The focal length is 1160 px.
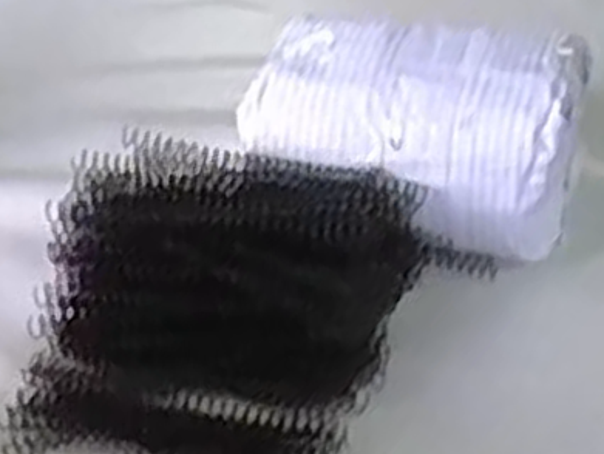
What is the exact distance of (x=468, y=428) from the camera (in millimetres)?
556

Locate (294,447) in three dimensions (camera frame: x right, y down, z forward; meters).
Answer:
(-0.003, 0.103, 0.544)

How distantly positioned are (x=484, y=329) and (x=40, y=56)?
48.8 centimetres

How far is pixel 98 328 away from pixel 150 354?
0.030 m

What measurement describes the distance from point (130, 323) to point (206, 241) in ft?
0.195

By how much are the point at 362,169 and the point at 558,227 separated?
0.380 feet

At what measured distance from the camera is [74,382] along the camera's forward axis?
585 mm

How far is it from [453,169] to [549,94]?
0.062m

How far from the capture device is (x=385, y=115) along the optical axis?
2.027 ft

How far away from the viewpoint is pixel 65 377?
23.10 inches

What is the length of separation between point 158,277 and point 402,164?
0.142 m

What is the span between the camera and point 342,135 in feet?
2.047

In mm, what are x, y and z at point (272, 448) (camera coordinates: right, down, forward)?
(-14, 104, 544)

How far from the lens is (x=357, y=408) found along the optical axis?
560 millimetres

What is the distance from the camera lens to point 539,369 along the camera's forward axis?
0.586 m

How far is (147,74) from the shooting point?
890 millimetres

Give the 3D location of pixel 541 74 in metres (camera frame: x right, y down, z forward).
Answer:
(0.127, -0.081, 0.612)

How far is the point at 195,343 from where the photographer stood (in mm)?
581
